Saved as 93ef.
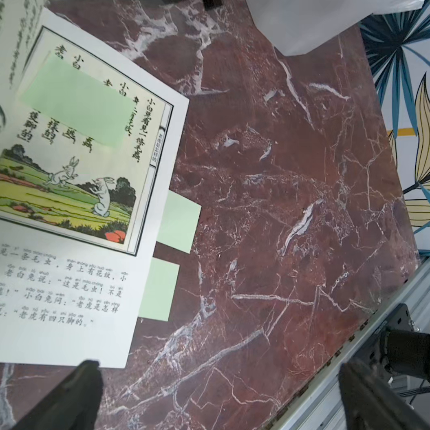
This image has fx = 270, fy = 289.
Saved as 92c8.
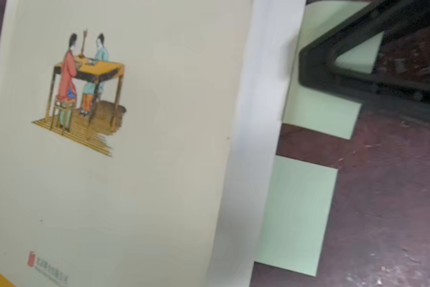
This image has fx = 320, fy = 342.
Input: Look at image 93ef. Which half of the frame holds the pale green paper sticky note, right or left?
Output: left
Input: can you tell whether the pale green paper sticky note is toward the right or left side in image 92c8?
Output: right
